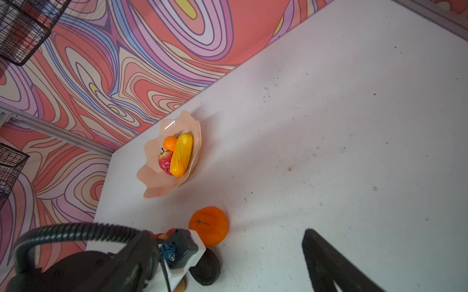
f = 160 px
need the TCP aimed at the dark avocado located at (206, 267), camera frame up or down?
A) up
B) down
B
What is the distance between the camera and the peach-pink fruit bowl located at (157, 185)?
A) 224.2 centimeters
B) 104.3 centimeters
C) 48.5 centimeters
C
Should you shift left or right to be lined up with the dark avocado located at (206, 267)?
A) right
B) left
B
Determine the axial distance between the fingertips and the dark avocado located at (206, 267).
A) 11.0 centimeters
B) 16.7 centimeters
A
What's the lateral misalignment of the peach-pink fruit bowl located at (157, 185) relative to the jaws?
A) left by 19.7 centimeters
B) right by 19.7 centimeters
A
